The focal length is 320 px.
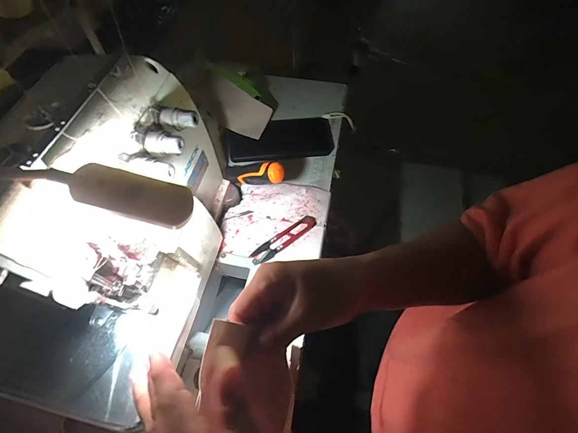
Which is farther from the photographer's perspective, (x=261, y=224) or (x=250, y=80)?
(x=250, y=80)

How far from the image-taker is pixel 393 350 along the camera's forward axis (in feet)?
1.414

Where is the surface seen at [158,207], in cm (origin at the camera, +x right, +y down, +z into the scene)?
(-8.9, -0.6, 22.0)

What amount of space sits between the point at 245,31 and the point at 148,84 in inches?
15.68

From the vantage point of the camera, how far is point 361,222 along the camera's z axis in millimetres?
1124

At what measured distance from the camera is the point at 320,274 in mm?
235

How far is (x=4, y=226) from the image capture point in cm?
20.1

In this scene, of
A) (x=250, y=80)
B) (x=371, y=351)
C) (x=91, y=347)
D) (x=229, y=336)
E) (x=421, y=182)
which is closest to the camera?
(x=229, y=336)

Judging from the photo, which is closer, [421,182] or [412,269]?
[412,269]

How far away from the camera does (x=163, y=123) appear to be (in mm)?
310

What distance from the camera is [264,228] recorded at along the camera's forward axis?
1.509 feet

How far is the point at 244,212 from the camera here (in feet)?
1.558

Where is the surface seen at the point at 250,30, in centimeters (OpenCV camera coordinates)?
(-7.3, -35.5, 61.6)

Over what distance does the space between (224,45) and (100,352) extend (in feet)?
2.052

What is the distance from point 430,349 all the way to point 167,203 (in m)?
0.310

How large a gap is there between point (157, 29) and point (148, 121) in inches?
14.92

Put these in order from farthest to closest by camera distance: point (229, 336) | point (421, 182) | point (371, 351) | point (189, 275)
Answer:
point (421, 182), point (371, 351), point (189, 275), point (229, 336)

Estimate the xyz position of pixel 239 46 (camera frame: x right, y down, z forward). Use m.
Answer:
(-0.102, -0.352, 0.668)

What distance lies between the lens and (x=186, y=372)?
36.9cm

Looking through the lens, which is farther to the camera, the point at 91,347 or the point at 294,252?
the point at 294,252

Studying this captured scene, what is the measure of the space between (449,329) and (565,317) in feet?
0.396

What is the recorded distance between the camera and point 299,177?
0.517 meters

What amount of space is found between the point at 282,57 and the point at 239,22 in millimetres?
100
